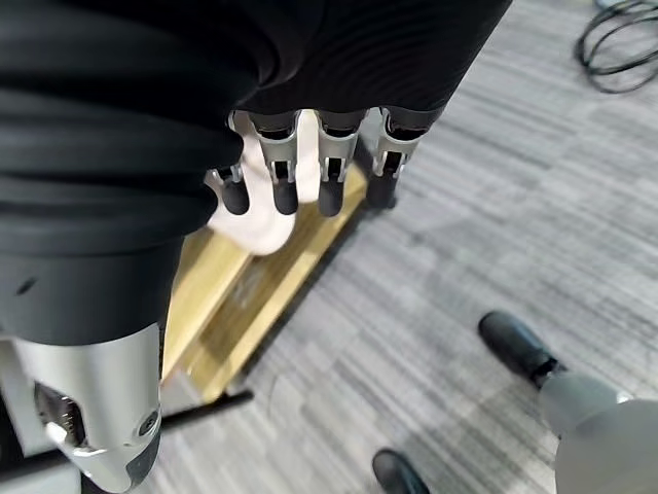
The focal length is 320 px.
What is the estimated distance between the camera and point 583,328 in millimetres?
558

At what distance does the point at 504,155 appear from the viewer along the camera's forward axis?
26.05 inches

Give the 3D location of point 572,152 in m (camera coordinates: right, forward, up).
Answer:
(0.492, 0.618, 0.209)

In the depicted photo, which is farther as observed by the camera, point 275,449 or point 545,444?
point 275,449

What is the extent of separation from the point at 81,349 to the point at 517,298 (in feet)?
2.256

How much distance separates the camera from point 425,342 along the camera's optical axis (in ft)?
2.111

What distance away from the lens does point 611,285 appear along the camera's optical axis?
0.555 meters

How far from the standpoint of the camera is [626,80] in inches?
23.71

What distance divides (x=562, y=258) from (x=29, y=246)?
0.734m

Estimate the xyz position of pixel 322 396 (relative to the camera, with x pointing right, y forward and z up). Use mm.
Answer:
(19, 710, -293)

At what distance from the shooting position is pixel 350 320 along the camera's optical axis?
0.712 meters

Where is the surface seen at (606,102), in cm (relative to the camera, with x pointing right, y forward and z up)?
(55.5, 61.1, 30.4)

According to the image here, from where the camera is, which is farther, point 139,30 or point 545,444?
point 545,444

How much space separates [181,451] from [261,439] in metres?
0.270

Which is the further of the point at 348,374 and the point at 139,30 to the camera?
the point at 348,374

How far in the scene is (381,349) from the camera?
66.9 cm

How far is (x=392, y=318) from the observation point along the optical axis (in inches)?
26.64

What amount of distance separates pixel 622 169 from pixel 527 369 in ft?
1.322

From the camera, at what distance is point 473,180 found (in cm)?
67.3

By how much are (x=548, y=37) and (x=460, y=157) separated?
11.91 inches

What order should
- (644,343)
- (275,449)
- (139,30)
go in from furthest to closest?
(275,449)
(644,343)
(139,30)

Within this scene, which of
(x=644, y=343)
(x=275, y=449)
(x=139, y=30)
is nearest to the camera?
(x=139, y=30)

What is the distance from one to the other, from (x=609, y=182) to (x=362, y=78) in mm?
741
